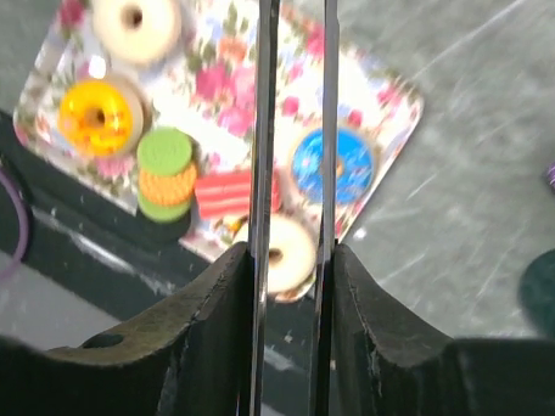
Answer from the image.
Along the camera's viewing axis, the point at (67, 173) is 43 cm out.
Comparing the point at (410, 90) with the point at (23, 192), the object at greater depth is the point at (23, 192).
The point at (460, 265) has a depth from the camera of 41 cm.
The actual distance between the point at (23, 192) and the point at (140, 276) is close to 13 cm.
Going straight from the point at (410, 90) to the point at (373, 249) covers 14 cm.
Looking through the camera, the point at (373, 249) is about 42 cm away.
